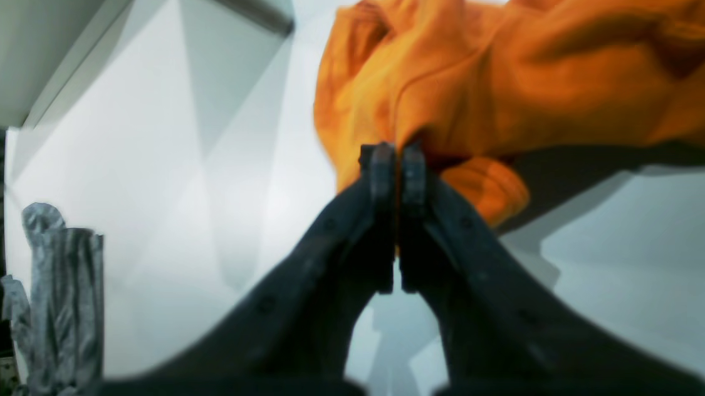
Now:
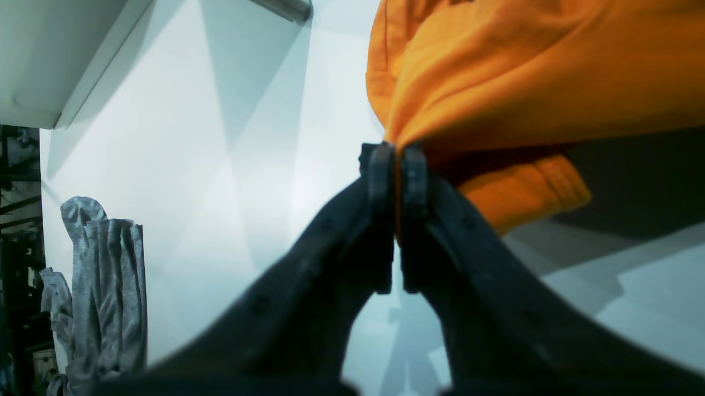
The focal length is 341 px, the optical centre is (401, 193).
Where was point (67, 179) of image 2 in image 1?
[30, 183]
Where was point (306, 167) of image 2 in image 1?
[280, 180]
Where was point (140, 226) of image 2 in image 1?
[100, 236]
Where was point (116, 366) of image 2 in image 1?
[73, 382]
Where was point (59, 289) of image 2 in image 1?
[19, 298]
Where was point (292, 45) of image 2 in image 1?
[273, 58]
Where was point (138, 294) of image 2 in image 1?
[95, 309]
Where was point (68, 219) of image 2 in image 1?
[27, 225]
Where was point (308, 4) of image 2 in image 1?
[291, 18]
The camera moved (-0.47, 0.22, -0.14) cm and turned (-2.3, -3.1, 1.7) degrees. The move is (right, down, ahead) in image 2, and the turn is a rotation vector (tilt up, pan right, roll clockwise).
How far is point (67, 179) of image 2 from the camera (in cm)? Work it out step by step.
In image 1: (30, 183)
Lens distortion: too large to triangulate
Depth by eye ~ 72.6 cm
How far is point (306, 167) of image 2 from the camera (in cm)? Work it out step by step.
In image 1: (280, 180)
Lens distortion: small
With the camera's turn undone = (280, 180) rotated by (2.3, 3.1, -1.7) degrees = (300, 170)
Parallax in x = 300 - 306 = -6 px, too small to triangulate
Depth by eye ~ 29.5 cm
